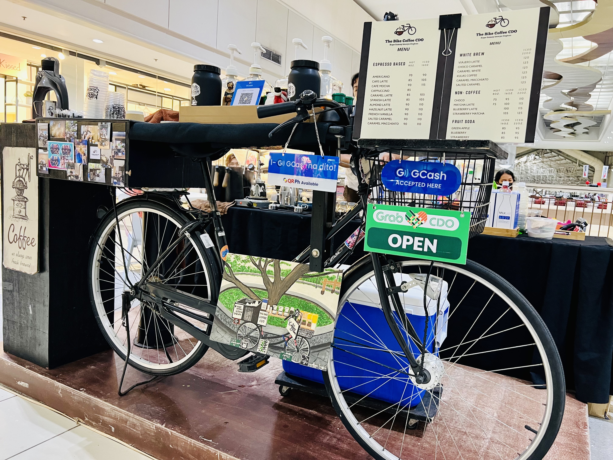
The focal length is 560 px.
The camera sees the bicycle fork at a depth of 5.8 feet.
Comparing how far the black wire basket and the blue cooler are from the camera, the farther is the blue cooler.
Measured in 3D, the distance from the black wire basket at (456, 200) to the bicycle fork at (401, 314) is 1.3 feet.
The actual distance between the blue cooler at (381, 338) and the brake lever at (289, 122) is close to 2.9 feet.
Along the camera's viewing axis, the brake lever at (289, 122) is 5.5 feet out.
